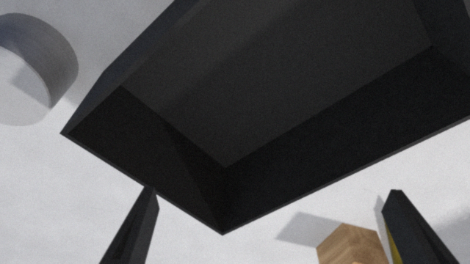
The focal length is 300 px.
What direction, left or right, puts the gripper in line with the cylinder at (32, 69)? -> left
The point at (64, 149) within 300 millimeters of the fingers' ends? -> yes
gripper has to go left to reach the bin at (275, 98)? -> no
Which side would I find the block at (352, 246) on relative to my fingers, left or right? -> right
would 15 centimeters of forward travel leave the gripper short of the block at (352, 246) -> no
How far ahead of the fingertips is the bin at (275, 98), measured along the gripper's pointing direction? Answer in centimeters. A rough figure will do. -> 9
